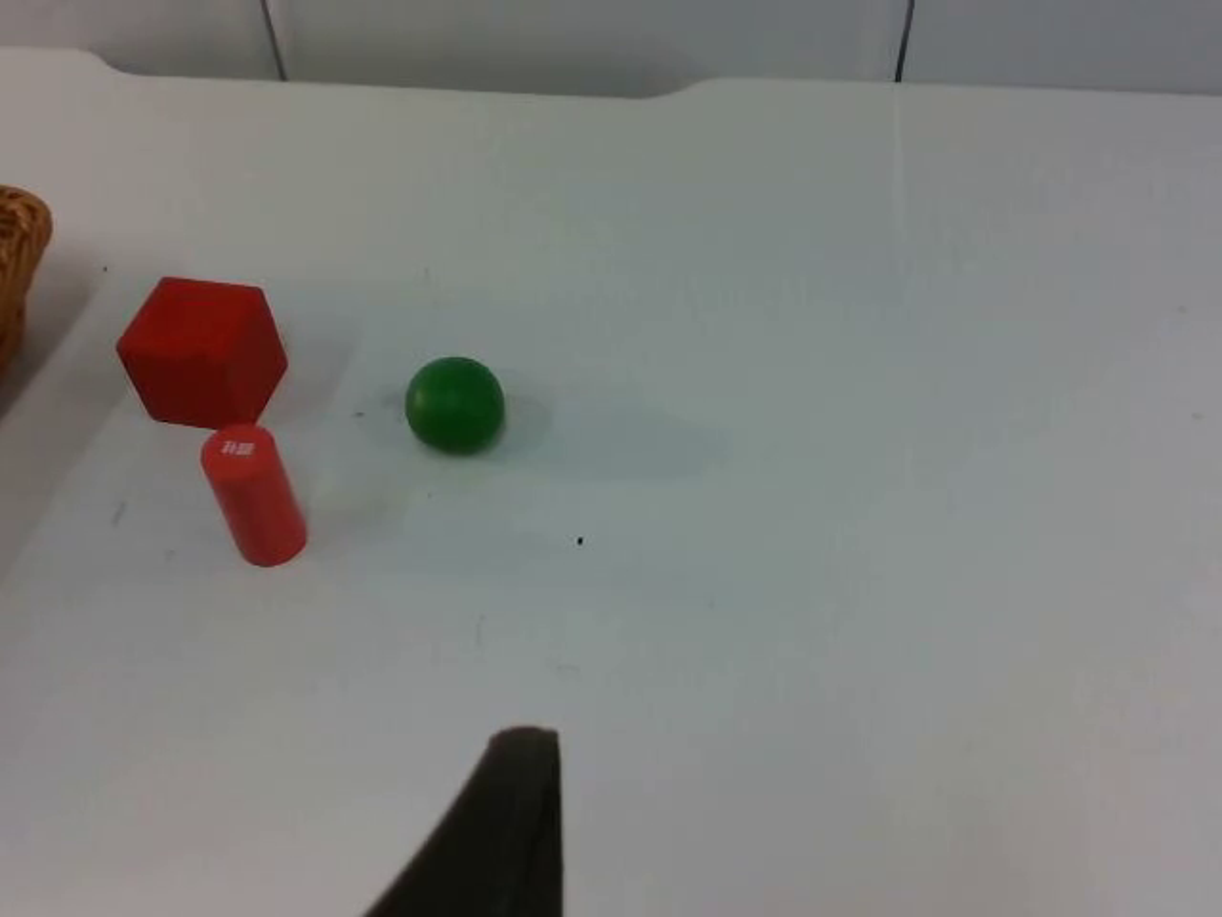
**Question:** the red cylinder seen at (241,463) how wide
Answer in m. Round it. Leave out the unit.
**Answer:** 0.03

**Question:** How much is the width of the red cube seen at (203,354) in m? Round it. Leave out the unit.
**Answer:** 0.08

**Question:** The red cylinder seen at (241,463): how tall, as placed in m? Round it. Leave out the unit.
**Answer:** 0.06

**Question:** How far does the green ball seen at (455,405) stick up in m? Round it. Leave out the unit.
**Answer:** 0.04

